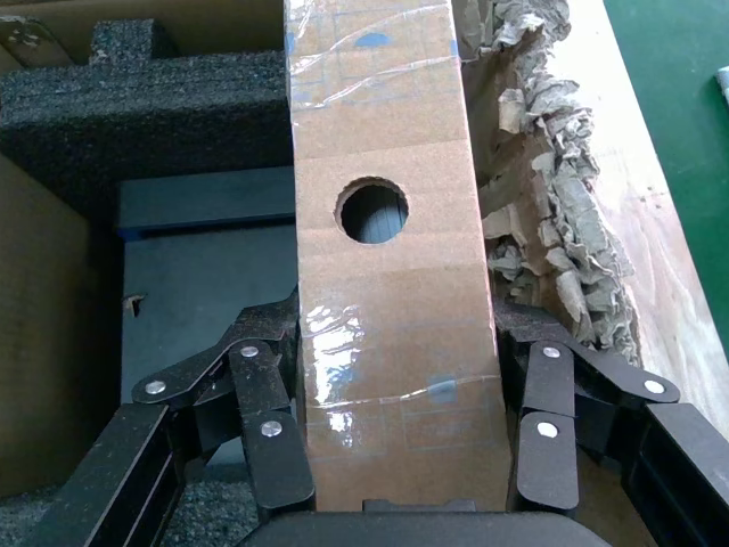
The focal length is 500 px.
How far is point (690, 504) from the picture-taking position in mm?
85

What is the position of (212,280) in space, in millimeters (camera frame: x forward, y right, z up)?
(391, -120, -6)

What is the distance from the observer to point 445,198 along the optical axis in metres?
0.130

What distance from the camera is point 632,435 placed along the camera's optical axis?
4.03 inches

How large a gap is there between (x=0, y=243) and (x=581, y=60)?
1.072 metres

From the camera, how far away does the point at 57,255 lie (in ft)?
1.271

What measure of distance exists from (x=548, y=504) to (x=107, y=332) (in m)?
0.458

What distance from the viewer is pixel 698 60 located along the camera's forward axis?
115.5cm

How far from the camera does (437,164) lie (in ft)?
0.430

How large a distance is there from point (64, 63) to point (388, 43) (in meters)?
0.340

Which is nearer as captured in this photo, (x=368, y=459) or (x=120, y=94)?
(x=368, y=459)

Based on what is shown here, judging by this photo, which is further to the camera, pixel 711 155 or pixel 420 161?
pixel 711 155

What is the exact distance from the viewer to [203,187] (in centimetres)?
38.5

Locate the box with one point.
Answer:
(392, 228)

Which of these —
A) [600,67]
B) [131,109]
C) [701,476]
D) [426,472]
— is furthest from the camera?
[600,67]

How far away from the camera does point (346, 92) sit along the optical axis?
13.5 centimetres

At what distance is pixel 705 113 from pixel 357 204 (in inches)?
51.00

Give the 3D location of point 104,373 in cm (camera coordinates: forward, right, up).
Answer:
(43.6, -23.1, -8.9)
